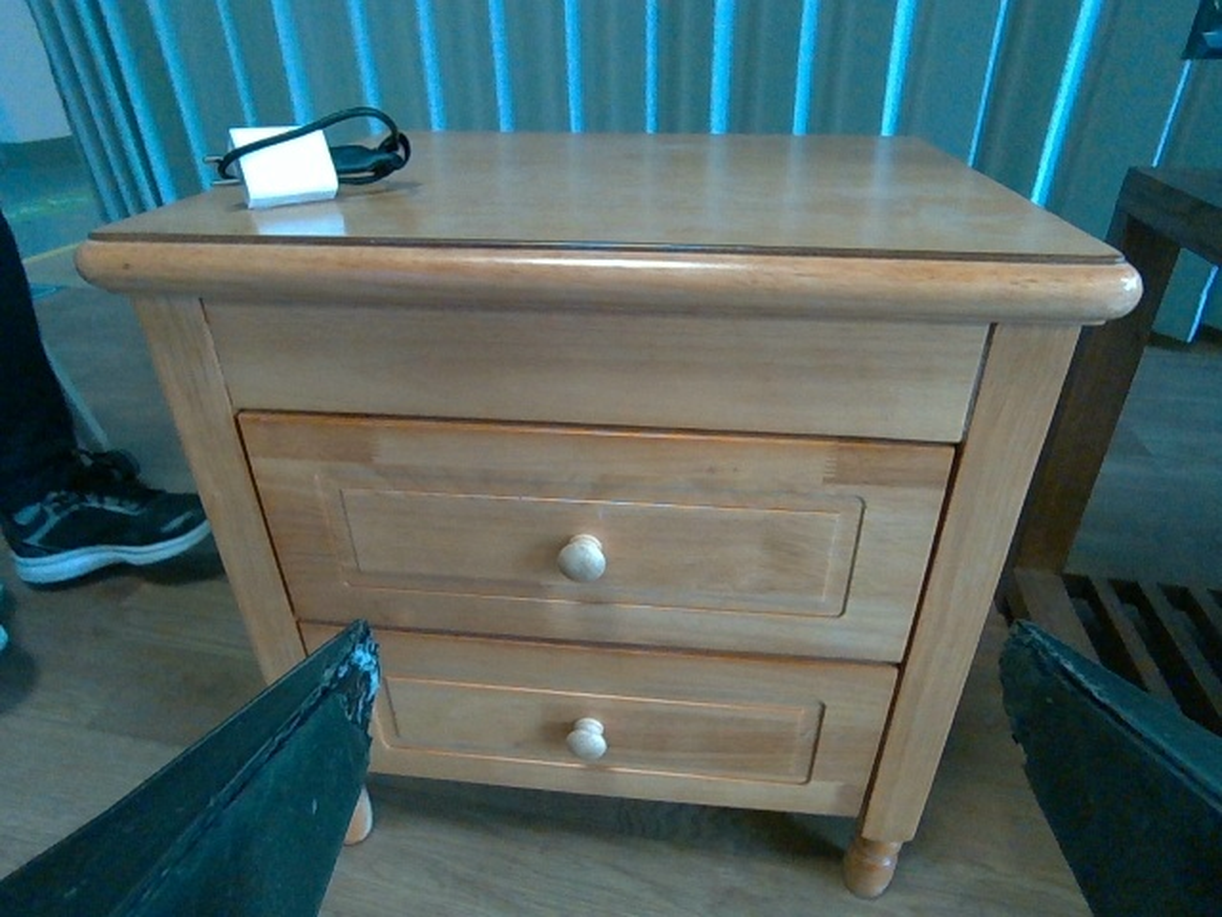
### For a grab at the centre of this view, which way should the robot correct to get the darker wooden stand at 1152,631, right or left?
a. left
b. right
b. right

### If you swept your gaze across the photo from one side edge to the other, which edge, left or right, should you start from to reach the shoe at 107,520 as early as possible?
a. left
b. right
a. left

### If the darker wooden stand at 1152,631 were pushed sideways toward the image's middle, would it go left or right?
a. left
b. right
a. left

